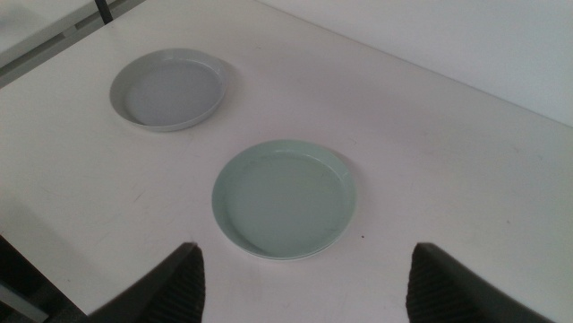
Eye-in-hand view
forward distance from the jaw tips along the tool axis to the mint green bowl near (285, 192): 38.7 cm
